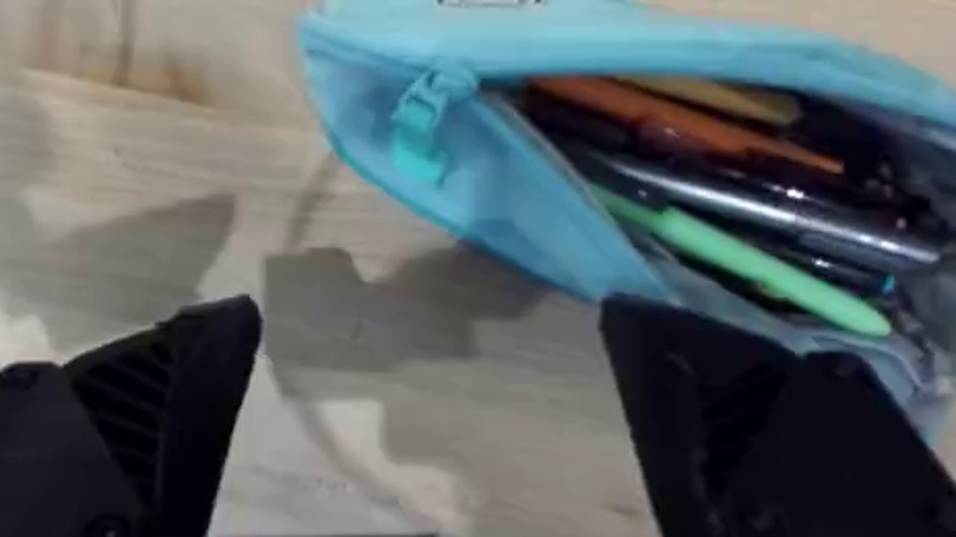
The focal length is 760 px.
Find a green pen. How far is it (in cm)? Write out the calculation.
Position in the image: (746, 257)
Opposite edges: (604, 192), (886, 334)
Size in the image = sqrt((886 - 604)^2 + (334 - 192)^2) = 316 px
Real size ≈ 10.0 cm
Distance from the camera = focal length * real size / size in the image = 760 * 10.0 / 316 = 24.1 cm
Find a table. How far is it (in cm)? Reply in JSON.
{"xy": [1, 129], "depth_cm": 30.0}
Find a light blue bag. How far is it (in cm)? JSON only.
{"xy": [436, 25], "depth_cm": 20.6}
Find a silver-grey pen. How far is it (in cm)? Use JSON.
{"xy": [762, 209], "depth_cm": 23.6}
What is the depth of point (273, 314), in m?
0.300
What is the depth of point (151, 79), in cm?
29.2
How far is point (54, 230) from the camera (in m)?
0.303
